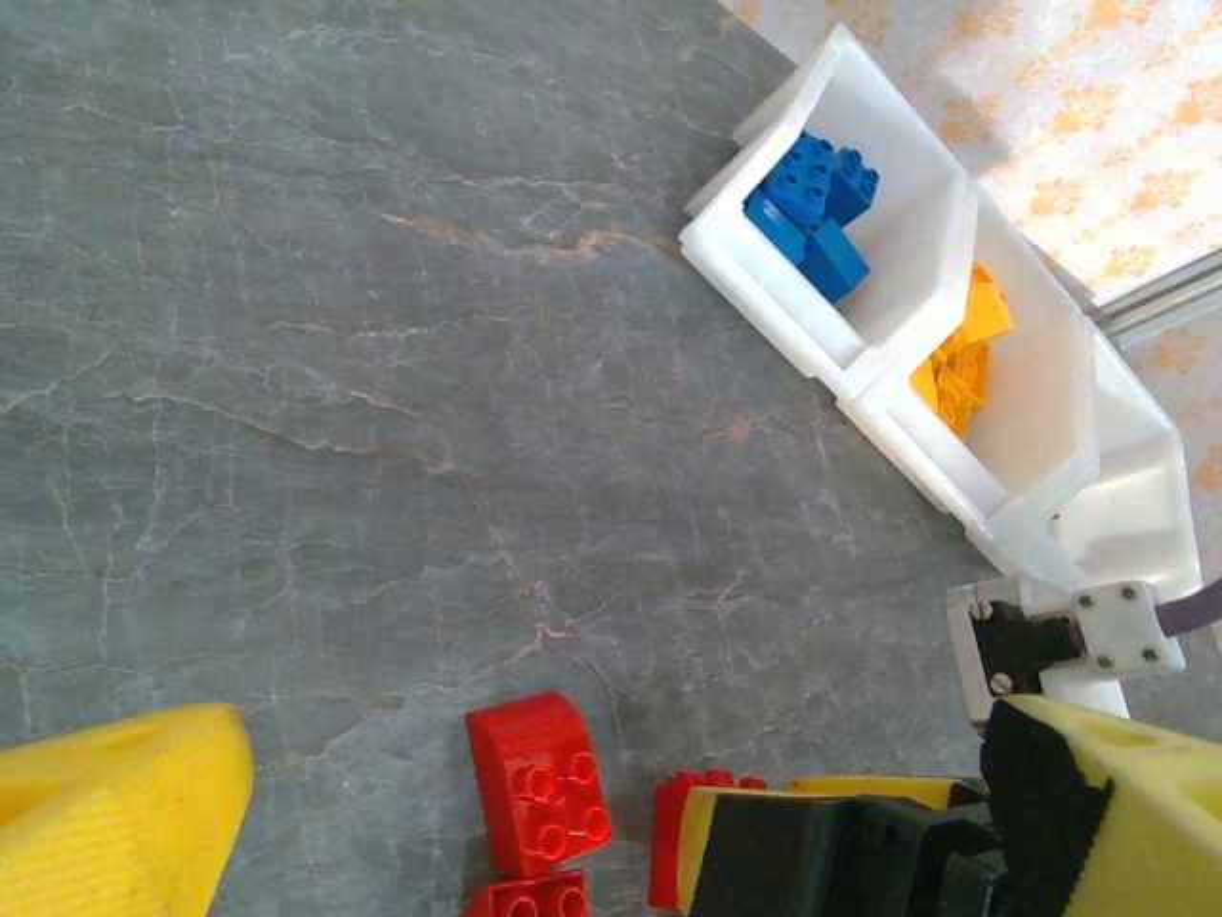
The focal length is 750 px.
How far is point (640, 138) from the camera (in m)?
0.404
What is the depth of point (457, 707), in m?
0.236
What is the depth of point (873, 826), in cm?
18.0
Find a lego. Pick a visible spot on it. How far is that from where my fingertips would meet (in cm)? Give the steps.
Where the fingertips would meet: at (611, 738), depth ≈ 9.4 cm
Lego: at (537, 768), depth ≈ 21.9 cm
Ahead = object depth − fingertip depth = 21.9 − 9.4 = 12.5 cm
Right of the fingertips ≈ -2.0 cm
Down from the fingertips ≈ 5.5 cm
Straight-line distance = √(ahead² + right² + down²) = √(12.5² + (-2.0)² + 5.5²) = 13.8 cm
